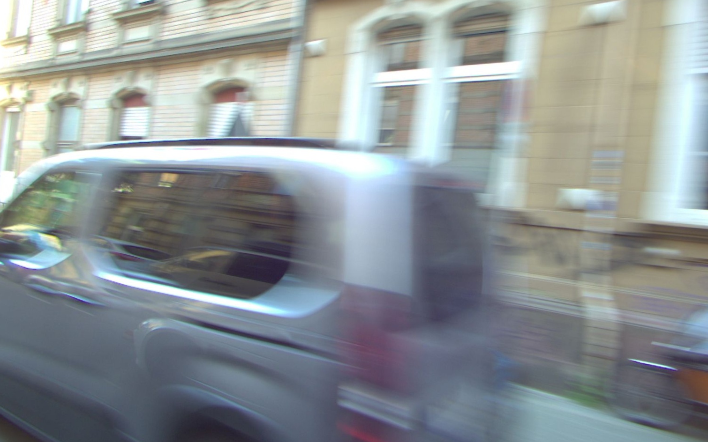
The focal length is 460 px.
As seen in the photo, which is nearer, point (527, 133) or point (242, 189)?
point (242, 189)

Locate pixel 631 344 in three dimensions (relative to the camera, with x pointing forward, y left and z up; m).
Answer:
(4.11, -2.61, -1.12)

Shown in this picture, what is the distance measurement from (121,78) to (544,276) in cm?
904

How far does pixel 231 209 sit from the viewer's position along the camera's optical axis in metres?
1.96

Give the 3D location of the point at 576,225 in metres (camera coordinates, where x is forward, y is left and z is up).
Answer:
(4.47, -2.23, -0.04)

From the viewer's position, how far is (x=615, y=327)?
4201 millimetres

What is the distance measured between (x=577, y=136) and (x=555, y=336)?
77.1 inches

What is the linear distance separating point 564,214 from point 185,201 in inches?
150

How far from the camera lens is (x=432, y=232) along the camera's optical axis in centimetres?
184

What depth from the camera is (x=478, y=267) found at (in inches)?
82.8

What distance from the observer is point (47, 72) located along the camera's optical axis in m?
11.3

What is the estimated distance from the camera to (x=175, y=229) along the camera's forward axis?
209 centimetres

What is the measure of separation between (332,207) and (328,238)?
11 cm

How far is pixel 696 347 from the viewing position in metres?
3.33

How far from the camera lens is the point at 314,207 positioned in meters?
1.63

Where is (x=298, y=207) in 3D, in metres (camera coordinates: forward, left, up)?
(1.71, 0.20, 0.05)

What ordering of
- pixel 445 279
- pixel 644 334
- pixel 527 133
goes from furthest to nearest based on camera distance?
pixel 527 133, pixel 644 334, pixel 445 279

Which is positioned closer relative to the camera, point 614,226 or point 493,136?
point 614,226

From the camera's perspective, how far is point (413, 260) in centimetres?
166

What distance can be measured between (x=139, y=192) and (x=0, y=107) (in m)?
13.8

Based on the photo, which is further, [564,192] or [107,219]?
[564,192]

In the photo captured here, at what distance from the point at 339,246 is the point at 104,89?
34.6 ft

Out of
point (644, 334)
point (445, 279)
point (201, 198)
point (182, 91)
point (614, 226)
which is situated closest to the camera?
point (445, 279)
